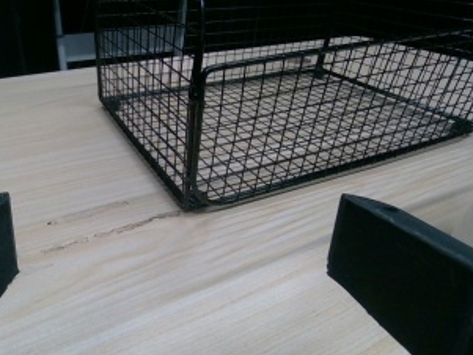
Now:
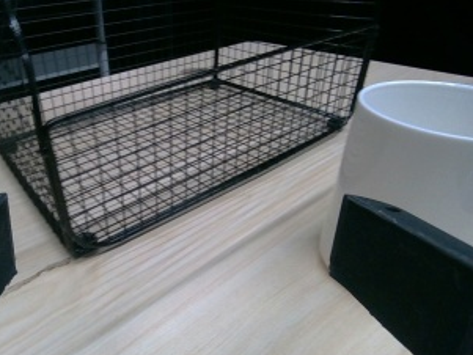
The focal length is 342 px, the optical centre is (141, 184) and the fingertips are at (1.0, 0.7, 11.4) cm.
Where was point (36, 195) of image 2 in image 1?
[146, 150]
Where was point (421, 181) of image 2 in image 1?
out of view
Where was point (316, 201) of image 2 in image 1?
[442, 200]
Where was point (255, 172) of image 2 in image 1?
[369, 162]
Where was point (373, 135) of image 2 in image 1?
out of view
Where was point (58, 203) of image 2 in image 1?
[191, 151]
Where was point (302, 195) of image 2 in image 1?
[424, 192]
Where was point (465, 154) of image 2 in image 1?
out of view
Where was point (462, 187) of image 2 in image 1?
out of view
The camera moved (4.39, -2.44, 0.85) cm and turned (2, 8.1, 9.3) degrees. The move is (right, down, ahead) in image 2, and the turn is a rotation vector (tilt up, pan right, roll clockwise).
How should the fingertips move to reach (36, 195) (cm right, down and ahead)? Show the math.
Same point in image 1: (146, 150)
Lens distortion: small
With the camera's turn undone = (146, 150) rotated by (-2, -8.1, -9.3) degrees = (93, 165)
Parallax in x = 93 − 36 = 57 px
Pixels from centre = 93 − 141 = -48 px
Depth = (focal length × move right − pixels from centre × move ahead) / parallax = (342 × 4.39 − (-48) × 0.85) / 57 = (1501.38 − (-40.8)) / 57 = 1542.18 / 57 = 27.1 cm
Right of the camera = (x − centre x) × depth / focal length = (36 − 141) × 27.1 / 342 = -8.3 cm
Down from the camera = (y − centre y) × depth / focal length = (195 − 184) × 27.1 / 342 = 0.9 cm
From the fingertips = (right, down, depth) − fingertips = (-8.3, 0.9, 27.1) − (1.0, 0.7, 11.4) = (-9.3, 0.2, 15.7) cm
Between the fingers? no
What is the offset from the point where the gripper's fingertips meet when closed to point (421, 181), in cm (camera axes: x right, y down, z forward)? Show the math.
Same point in image 1: out of view, so can't triangulate
Depth ≈ 14.0 cm
Right of the camera = (x − centre x) × depth / focal length = (421 − 141) × 14.0 / 342 = 11.5 cm
Down from the camera = (y − centre y) × depth / focal length = (181 − 184) × 14.0 / 342 = -0.1 cm
From the fingertips = (right, down, depth) − fingertips = (11.5, -0.1, 14.0) − (1.0, 0.7, 11.4) = (10.5, -0.8, 2.6) cm
Between the fingers? no
